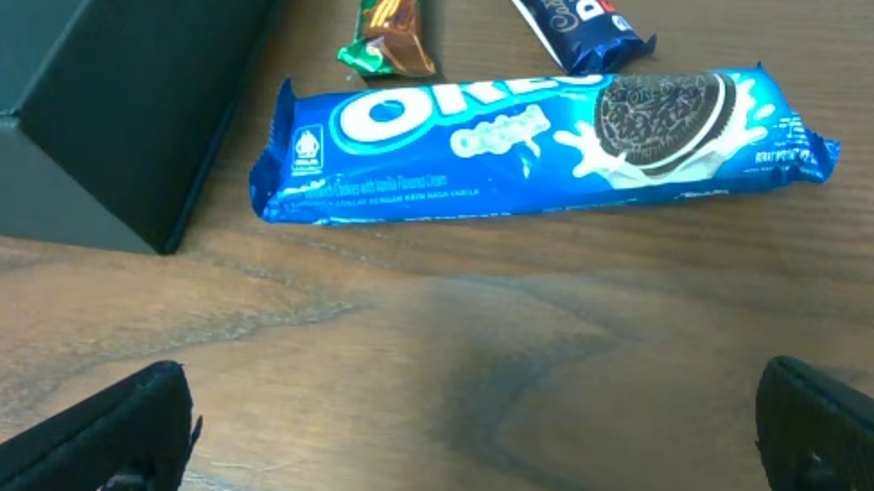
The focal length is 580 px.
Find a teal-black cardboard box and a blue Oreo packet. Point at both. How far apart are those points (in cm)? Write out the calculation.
Teal-black cardboard box: pixel (29, 45), depth: about 24.8 cm
Blue Oreo packet: pixel (483, 149), depth: about 18.3 cm
Gap in the image plane: about 20.0 cm
Depth gap = 24.8 - 18.3 = 6.5 cm
Straight-line distance = sqrt(gap in the image plane^2 + depth gap^2) = sqrt(20.0^2 + 6.5^2) = 21.0 cm
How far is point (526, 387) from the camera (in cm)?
18.1
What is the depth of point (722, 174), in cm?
18.5
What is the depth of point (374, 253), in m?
0.203
